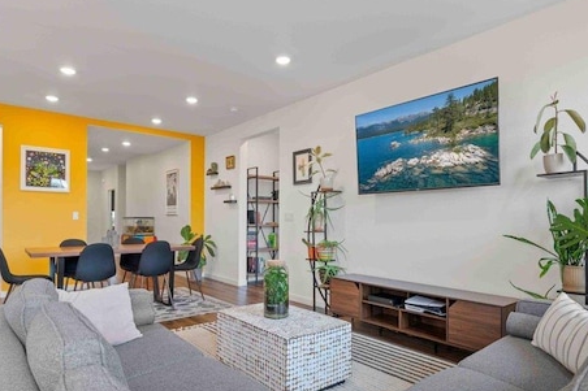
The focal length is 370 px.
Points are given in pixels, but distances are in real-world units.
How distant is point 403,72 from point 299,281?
274 centimetres

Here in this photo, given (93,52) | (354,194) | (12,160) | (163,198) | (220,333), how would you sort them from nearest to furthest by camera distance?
(220,333) → (93,52) → (354,194) → (12,160) → (163,198)

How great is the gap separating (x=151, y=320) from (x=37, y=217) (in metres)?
4.06

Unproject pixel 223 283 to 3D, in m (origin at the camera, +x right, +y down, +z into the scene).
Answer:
(-1.19, 1.50, 6.12)

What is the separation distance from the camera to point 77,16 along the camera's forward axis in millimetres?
2888

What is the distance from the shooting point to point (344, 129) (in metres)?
4.37

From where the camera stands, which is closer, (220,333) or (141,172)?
(220,333)

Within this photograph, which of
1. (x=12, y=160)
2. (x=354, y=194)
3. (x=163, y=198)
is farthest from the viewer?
(x=163, y=198)

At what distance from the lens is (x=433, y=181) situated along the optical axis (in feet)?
11.1

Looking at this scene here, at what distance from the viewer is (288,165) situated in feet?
16.7

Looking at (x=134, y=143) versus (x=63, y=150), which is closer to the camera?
(x=63, y=150)

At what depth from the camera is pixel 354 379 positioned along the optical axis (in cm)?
241

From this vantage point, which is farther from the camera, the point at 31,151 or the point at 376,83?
the point at 31,151

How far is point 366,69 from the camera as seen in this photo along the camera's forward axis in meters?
3.99

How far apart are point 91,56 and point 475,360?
155 inches

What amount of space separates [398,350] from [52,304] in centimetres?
258

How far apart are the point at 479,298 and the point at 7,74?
506 cm

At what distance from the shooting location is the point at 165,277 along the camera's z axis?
618 centimetres

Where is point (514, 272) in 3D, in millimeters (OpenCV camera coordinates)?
(1739, 614, 2930)

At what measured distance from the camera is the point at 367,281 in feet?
11.6

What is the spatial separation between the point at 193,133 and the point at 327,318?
524cm

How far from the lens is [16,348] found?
1176 millimetres

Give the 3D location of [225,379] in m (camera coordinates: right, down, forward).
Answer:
(-0.29, 0.78, 1.50)
